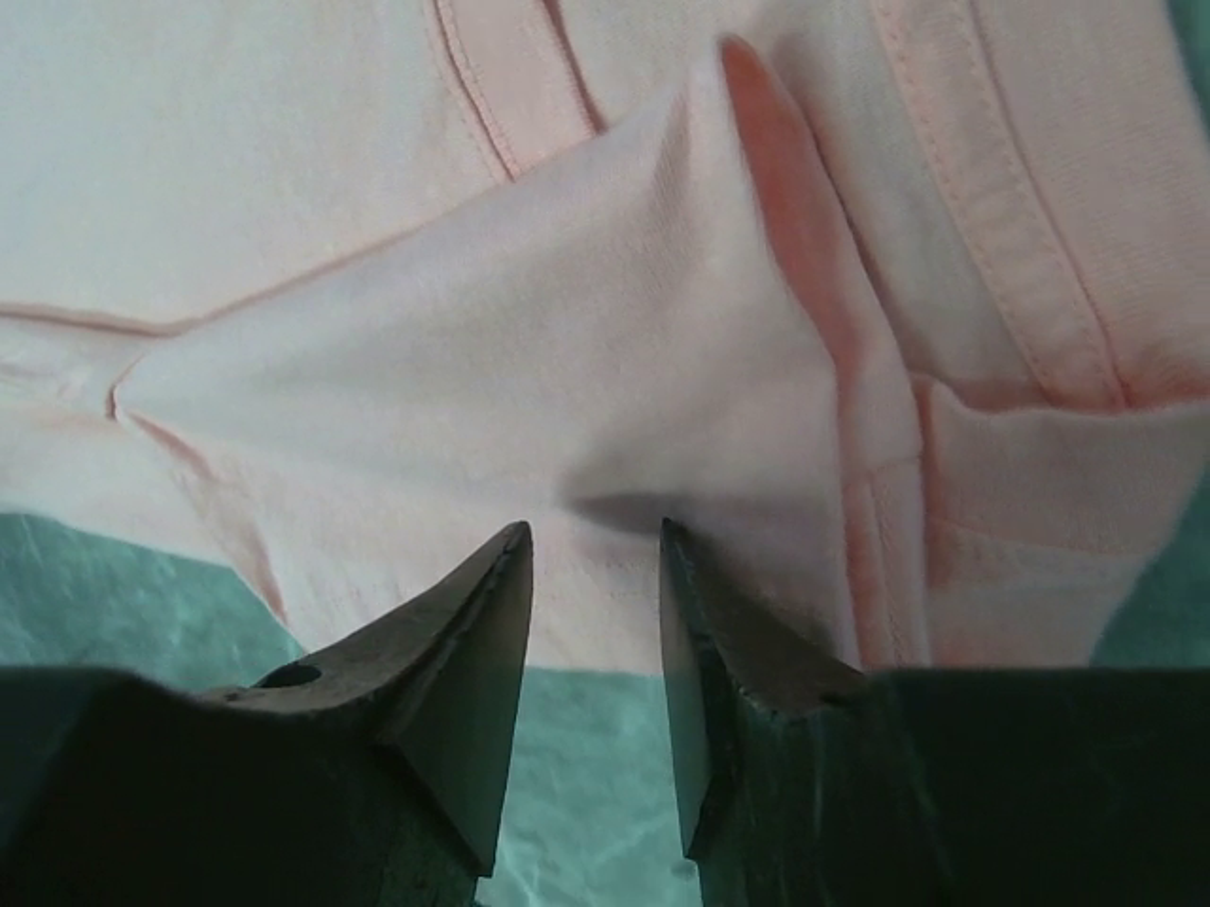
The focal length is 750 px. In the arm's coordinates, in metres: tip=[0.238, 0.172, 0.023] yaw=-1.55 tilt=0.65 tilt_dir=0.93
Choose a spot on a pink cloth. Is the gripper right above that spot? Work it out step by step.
Pink cloth: at (834, 288)
Where the gripper would land: (607, 529)
Gap right in the image ≈ 0.038 m
Gap up in the image ≈ 0.055 m
Image right, in the arm's axes = (cos(yaw), sin(yaw)) = (cos(-1.55), sin(-1.55)) = (0.021, -1.000)
Image up, in the arm's axes = (-sin(yaw), cos(yaw)) = (1.000, 0.021)
Move = gap right · image right + gap up · image up = 0.038 · (0.021, -1.000) + 0.055 · (1.000, 0.021) = (0.056, -0.037) m
Goal = tip + move = (0.238, 0.172) + (0.056, -0.037) = (0.294, 0.135) m
Distance to move = √(0.056² + (-0.037)²) = 0.067 m
Lined up (within 0.02 m)? 0.067 ≥ 0.02, so no
